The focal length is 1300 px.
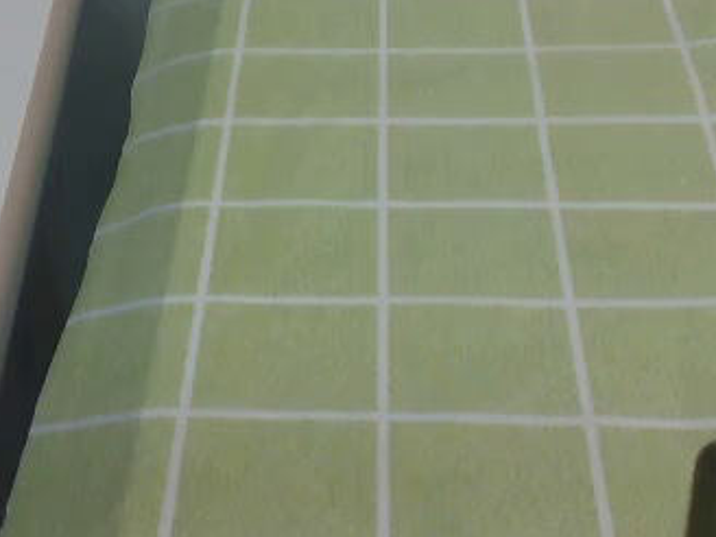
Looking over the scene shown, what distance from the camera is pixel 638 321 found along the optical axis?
348mm

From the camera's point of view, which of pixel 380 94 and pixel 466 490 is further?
pixel 380 94

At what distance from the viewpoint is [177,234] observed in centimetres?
37.8

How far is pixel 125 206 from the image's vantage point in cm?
39.4

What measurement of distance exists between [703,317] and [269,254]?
118 mm

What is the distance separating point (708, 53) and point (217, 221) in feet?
0.591

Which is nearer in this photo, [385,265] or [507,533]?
[507,533]

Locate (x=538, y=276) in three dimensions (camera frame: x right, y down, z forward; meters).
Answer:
(0.049, 0.002, 0.362)

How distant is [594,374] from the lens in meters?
0.334

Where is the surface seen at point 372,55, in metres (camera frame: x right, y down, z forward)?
(0.005, -0.074, 0.448)

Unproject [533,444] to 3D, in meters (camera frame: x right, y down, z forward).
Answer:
(0.042, 0.042, 0.317)

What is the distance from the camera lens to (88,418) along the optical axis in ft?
1.068

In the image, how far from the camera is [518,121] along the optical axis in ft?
1.370

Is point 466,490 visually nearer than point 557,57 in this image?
Yes

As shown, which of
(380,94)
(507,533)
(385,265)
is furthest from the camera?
(380,94)

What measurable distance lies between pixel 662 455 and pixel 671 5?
8.26 inches

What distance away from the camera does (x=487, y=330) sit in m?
0.346

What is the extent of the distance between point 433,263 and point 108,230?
9.8 centimetres

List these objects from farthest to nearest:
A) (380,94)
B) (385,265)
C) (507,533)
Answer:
(380,94)
(385,265)
(507,533)

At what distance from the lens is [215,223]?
1.249 feet

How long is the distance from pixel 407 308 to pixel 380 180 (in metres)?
0.057

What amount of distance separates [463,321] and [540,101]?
0.354ft

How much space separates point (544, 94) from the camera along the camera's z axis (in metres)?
0.428
